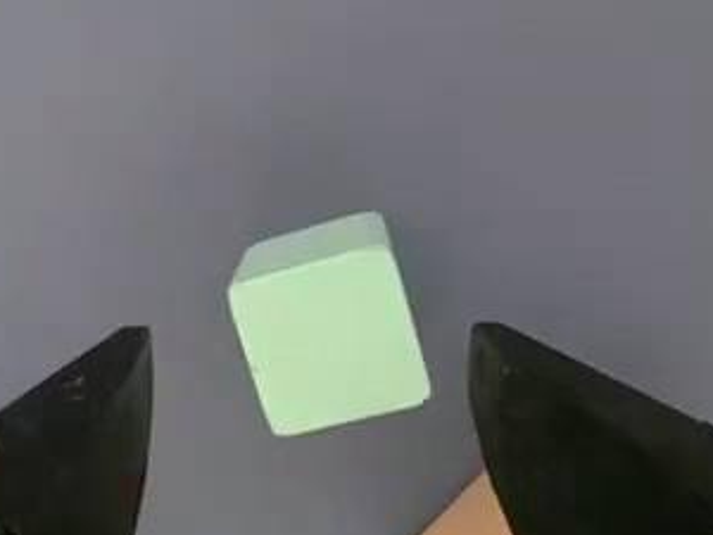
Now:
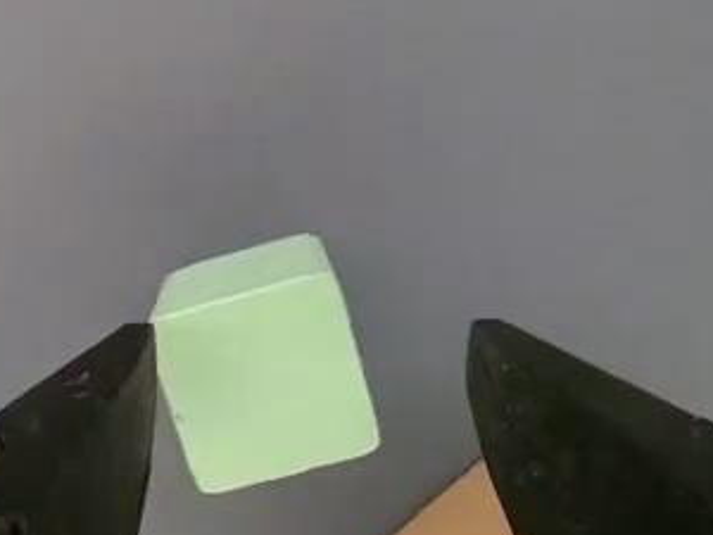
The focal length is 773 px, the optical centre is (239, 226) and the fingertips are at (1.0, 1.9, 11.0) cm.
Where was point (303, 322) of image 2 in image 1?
[361, 290]
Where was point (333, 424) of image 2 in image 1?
[387, 379]
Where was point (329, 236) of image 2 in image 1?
[389, 214]
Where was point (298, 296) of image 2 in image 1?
[358, 267]
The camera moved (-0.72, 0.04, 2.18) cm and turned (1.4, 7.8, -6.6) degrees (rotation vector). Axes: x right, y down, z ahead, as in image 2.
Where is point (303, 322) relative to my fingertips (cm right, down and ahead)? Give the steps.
In image 1: (361, 290)
Lens distortion: small
Corrected for the turn = (361, 290) rotated by (-1.4, -7.8, 6.6) degrees = (246, 316)
Shift in x = 246 - 303 = -57 px
Pixels from centre = 246 - 239 = 7 px
Depth = (focal length * move right - pixels from centre * move ahead) / shift = (773 * (-0.72) - 7 * 2.18) / (-57) = (-556.56 - 15.26) / (-57) = -571.82 / (-57) = 10.0 cm
Right of the camera = (x - centre x) * depth / focal length = (303 - 239) * 10.0 / 773 = 0.8 cm
Down from the camera = (y - centre y) * depth / focal length = (322 - 226) * 10.0 / 773 = 1.2 cm
Offset = (right, down, depth) - fingertips = (0.8, 1.2, 10.0) - (1.0, 1.9, 11.0) = (-0.2, -0.7, -1.0) cm
Between the fingers? yes
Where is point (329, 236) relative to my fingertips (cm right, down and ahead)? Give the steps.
In image 1: (389, 214)
Lens distortion: small
Corrected for the turn = (389, 214) rotated by (-1.4, -7.8, 6.6) degrees = (282, 244)
Shift in x = 282 - 329 = -47 px
Pixels from centre = 282 - 239 = 43 px
Depth = (focal length * move right - pixels from centre * move ahead) / shift = (773 * (-0.72) - 43 * 2.18) / (-47) = (-556.56 - 93.74) / (-47) = -650.3 / (-47) = 13.8 cm
Right of the camera = (x - centre x) * depth / focal length = (329 - 239) * 13.8 / 773 = 1.6 cm
Down from the camera = (y - centre y) * depth / focal length = (236 - 226) * 13.8 / 773 = 0.2 cm
Offset = (right, down, depth) - fingertips = (1.6, 0.2, 13.8) - (1.0, 1.9, 11.0) = (0.6, -1.7, 2.8) cm
Between the fingers? no
